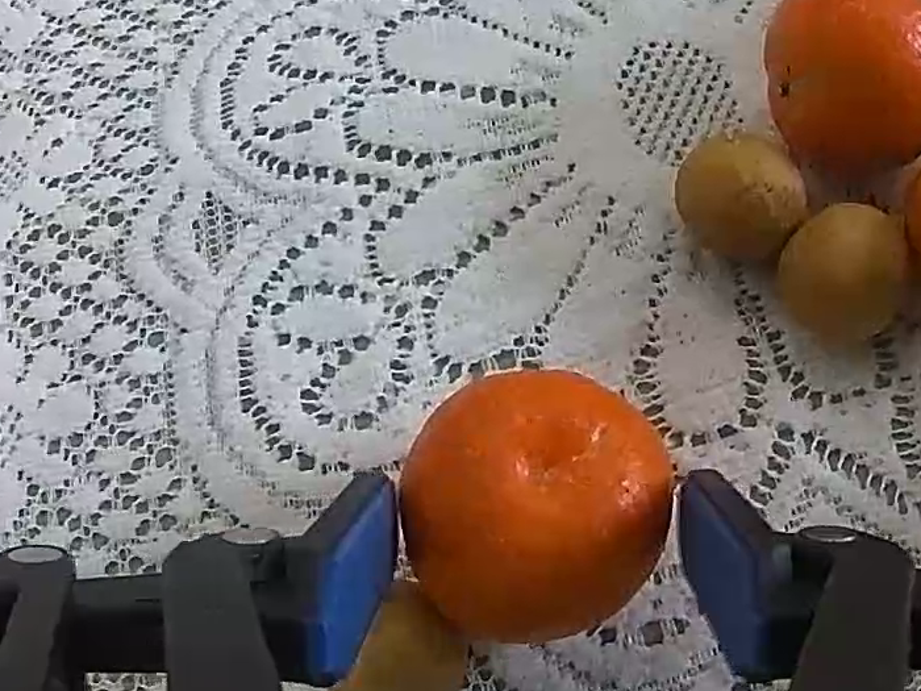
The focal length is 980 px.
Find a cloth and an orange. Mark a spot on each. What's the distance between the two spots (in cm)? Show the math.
Cloth: at (80, 150), depth ≈ 23.9 cm
Orange: at (533, 483), depth ≈ 14.1 cm
Offset in the image plane ≈ 13.4 cm
Depth offset = 23.9 − 14.1 = 9.8 cm
Distance = √(offset in the image plane² + depth offset²) = √(13.4² + 9.8²) = 16.6 cm
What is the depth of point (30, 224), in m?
0.229
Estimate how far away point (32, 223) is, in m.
0.229
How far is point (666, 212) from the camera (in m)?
0.211
